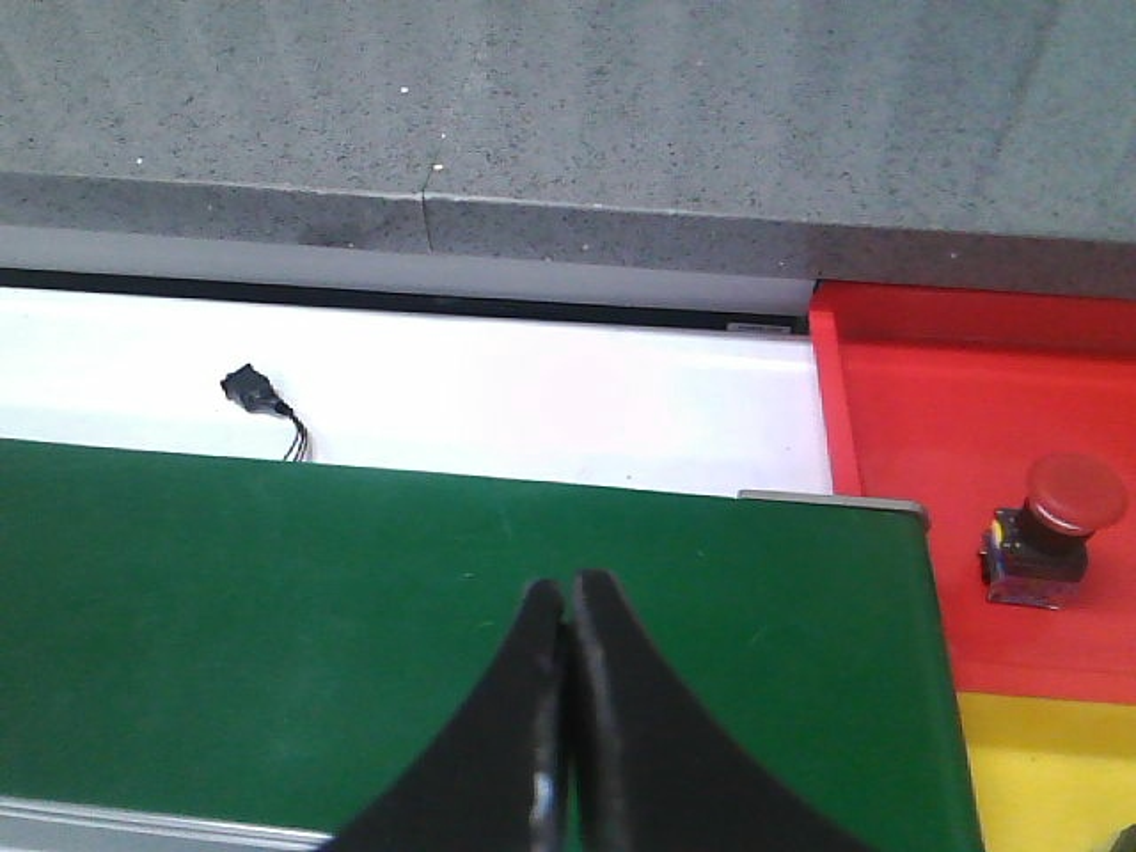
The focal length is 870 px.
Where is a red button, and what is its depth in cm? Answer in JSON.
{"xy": [1078, 497], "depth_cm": 35.7}
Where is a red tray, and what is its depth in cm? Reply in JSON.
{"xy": [948, 386], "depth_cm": 49.4}
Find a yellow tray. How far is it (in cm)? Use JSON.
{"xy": [1051, 762], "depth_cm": 35.7}
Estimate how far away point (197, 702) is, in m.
0.317
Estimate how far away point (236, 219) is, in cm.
49.6
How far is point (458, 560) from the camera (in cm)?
35.2
